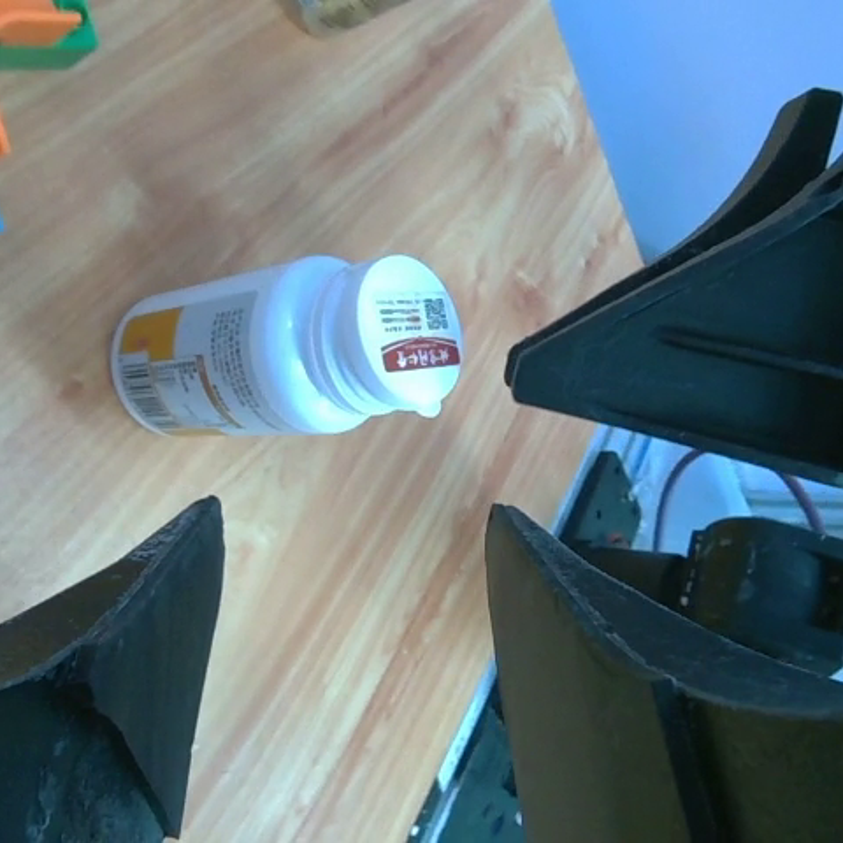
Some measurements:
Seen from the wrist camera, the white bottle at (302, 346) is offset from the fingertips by 1.4 centimeters to the left.
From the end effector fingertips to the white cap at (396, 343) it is 5.5 centimeters.
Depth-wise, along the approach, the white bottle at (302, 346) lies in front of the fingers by 5.7 centimeters.
